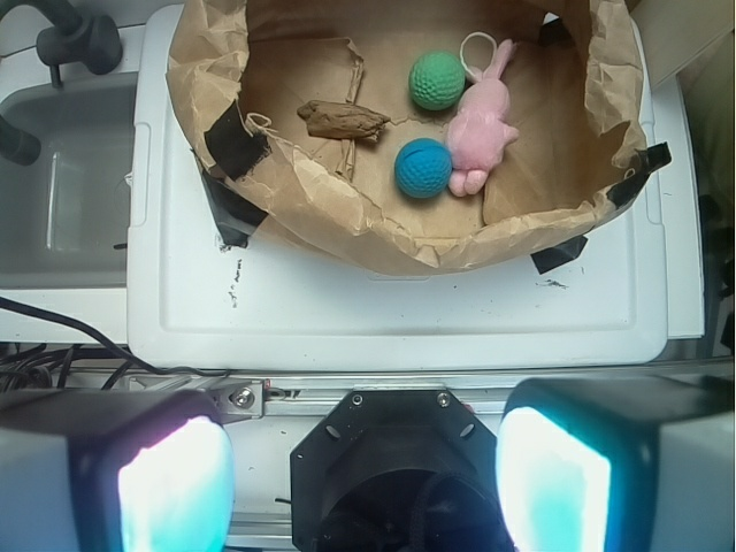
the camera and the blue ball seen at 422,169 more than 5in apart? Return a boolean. True
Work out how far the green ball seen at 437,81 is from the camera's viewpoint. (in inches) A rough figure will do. About 10in
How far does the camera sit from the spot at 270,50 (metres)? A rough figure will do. About 0.29m
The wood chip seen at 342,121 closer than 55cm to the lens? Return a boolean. True
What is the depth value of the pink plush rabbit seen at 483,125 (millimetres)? About 250mm
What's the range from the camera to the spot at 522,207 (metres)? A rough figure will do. About 0.28m
